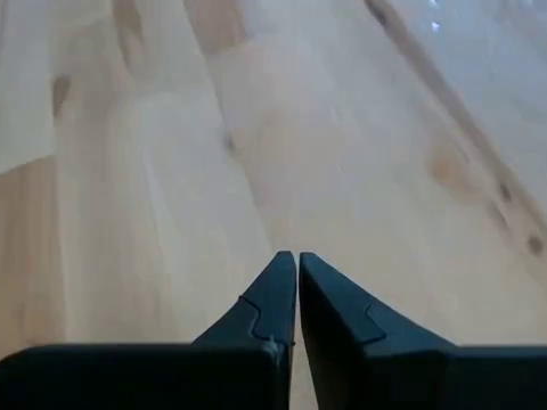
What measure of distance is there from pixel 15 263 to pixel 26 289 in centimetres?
1.6

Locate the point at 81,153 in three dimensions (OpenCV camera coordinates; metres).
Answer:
(-0.096, -0.026, 0.182)

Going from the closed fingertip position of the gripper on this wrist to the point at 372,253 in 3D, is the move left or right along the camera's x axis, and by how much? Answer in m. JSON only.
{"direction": "right", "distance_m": 0.029}

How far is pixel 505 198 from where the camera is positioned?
0.138 metres

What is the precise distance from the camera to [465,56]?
170mm

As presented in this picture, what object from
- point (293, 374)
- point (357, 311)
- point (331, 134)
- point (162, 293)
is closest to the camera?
point (357, 311)

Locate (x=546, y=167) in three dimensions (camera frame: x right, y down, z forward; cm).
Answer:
(10.2, -1.4, 14.0)

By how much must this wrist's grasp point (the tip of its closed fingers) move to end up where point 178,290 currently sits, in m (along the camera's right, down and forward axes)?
(-0.044, 0.014, 0.032)

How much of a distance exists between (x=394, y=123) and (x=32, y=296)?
0.170 m

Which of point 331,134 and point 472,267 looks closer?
point 472,267

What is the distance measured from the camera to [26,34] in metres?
0.236

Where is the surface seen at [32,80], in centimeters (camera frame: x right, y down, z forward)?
(-14.3, -7.4, 21.4)

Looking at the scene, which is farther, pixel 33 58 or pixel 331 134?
pixel 33 58

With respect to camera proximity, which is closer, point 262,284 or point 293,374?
point 262,284

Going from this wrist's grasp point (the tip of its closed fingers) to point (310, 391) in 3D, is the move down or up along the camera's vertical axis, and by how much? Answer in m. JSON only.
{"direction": "down", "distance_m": 0.041}

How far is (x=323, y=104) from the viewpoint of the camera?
0.171 meters

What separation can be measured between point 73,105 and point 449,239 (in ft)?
0.644

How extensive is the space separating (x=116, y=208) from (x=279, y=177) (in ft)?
0.244

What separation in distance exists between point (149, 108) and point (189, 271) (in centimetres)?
9.2

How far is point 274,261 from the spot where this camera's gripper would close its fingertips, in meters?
0.016

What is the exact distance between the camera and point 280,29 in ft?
0.650

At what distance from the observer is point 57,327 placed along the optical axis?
143 millimetres

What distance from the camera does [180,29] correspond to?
0.212m

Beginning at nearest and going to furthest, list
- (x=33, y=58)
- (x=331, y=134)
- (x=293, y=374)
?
(x=293, y=374) < (x=331, y=134) < (x=33, y=58)

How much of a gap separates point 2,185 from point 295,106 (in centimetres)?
15.1

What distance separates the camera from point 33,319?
0.479 feet

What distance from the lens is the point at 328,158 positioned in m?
0.157
